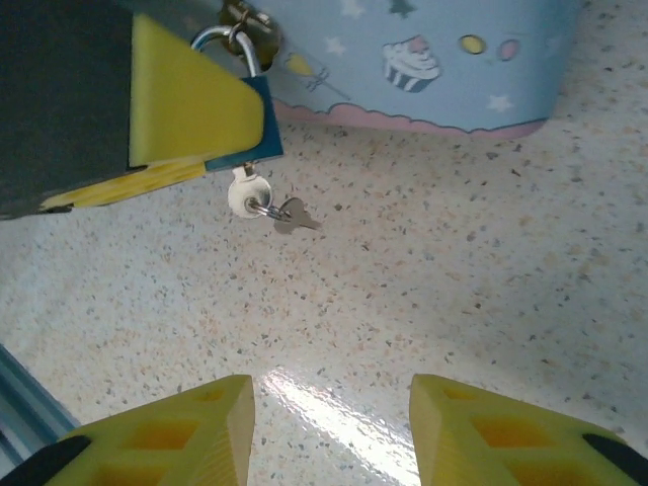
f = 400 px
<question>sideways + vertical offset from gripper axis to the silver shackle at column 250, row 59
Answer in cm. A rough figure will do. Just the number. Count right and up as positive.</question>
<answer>[-2, 7]</answer>
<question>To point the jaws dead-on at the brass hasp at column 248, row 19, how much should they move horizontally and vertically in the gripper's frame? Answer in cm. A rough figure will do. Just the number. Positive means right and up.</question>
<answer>[-2, 8]</answer>
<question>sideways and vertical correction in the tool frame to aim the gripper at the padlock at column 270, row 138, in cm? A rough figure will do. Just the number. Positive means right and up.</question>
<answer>[-2, 5]</answer>
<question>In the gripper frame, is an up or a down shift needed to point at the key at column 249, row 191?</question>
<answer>up</answer>
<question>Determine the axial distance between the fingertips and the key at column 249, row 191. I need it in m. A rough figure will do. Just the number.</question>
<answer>0.05</answer>
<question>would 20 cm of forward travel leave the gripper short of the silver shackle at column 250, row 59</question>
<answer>No</answer>
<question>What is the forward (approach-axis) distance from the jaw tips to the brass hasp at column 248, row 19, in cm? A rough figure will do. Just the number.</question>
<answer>7</answer>
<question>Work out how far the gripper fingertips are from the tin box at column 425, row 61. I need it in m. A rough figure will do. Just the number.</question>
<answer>0.09</answer>
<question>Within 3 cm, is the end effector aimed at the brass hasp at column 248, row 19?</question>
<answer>No</answer>
